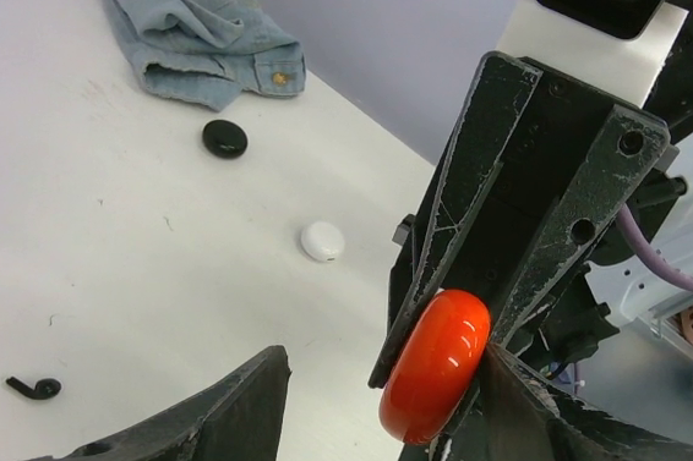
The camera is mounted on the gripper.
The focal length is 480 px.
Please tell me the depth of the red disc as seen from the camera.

13.0 cm

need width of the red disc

2.1 cm

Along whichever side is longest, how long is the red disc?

4.7 cm

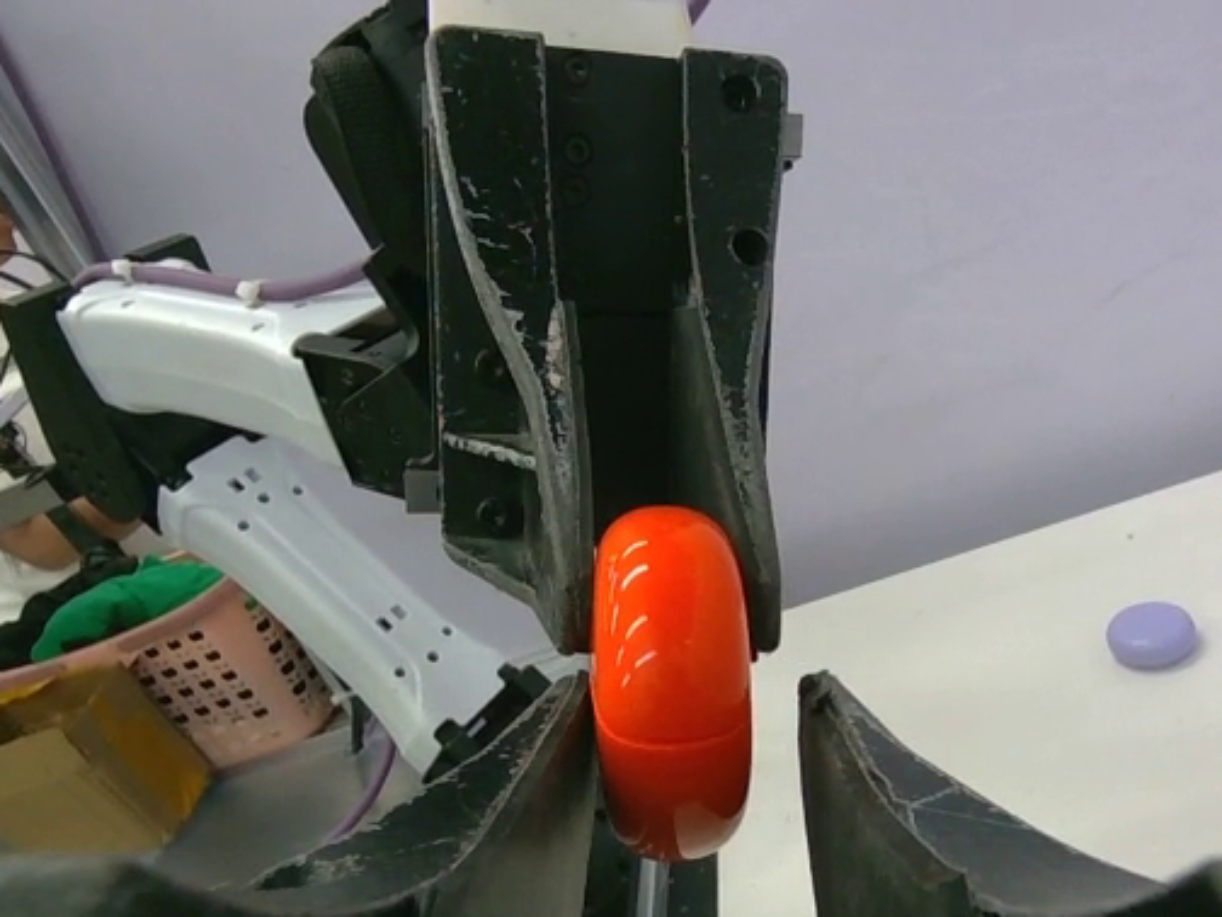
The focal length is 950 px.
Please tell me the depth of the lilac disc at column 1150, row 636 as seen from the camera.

55.3 cm

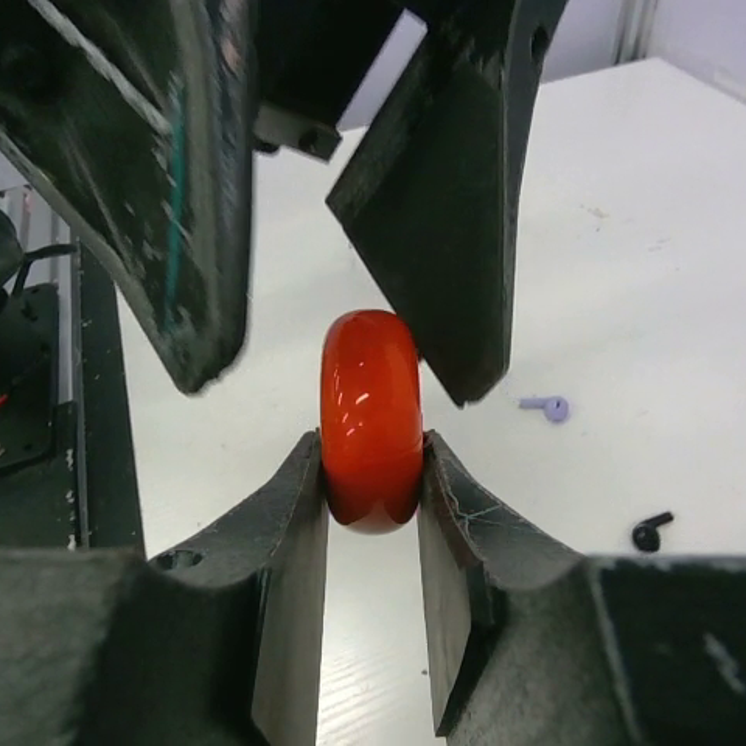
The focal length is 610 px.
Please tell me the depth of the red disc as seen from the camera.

11.4 cm

